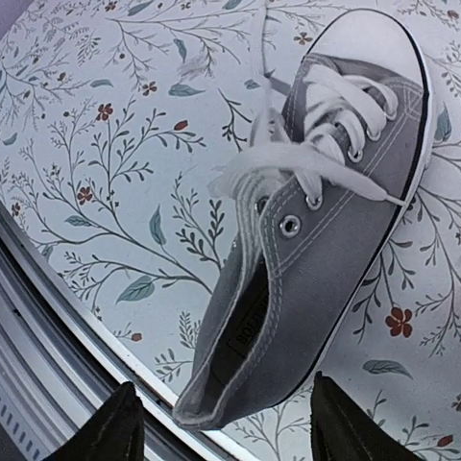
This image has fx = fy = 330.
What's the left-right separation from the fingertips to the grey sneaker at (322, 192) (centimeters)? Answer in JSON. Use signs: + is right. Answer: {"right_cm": 3.7}
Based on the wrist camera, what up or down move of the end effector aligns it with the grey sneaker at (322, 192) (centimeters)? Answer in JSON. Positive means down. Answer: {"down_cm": -4.8}
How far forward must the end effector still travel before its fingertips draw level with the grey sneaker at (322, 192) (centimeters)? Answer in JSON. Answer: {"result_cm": 5.2}
